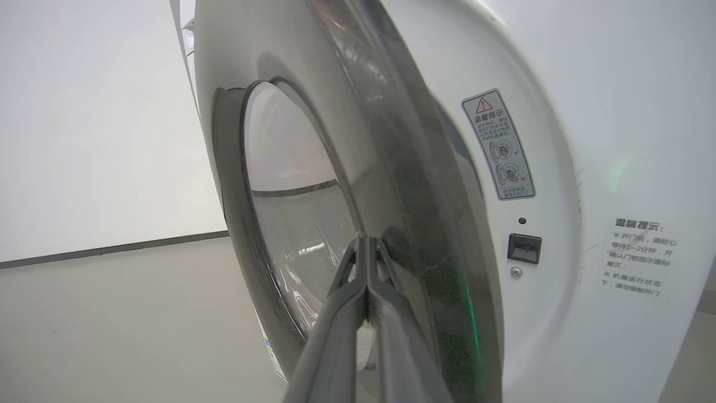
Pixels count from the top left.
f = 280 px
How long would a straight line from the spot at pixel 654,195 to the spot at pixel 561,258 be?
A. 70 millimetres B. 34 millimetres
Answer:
A
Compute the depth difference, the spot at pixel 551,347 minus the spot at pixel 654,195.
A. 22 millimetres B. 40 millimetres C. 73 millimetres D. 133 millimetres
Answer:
C
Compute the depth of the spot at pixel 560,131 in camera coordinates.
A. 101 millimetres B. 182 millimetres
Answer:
B
